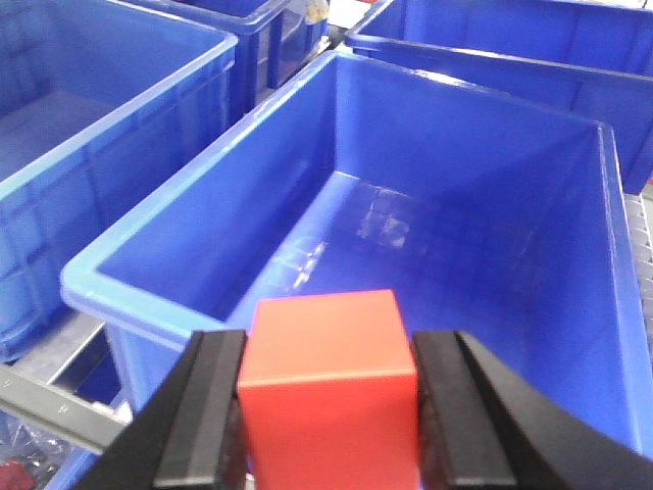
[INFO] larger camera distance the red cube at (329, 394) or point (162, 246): Point (162, 246).
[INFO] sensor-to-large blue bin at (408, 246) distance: 64.1 cm.
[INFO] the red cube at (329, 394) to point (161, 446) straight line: 3.1 cm.
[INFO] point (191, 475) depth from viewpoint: 7.1 cm.
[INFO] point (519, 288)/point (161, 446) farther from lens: Point (519, 288).
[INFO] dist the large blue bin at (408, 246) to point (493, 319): 13.7 cm.
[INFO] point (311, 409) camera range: 9.6 cm.
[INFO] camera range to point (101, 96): 76.7 cm.
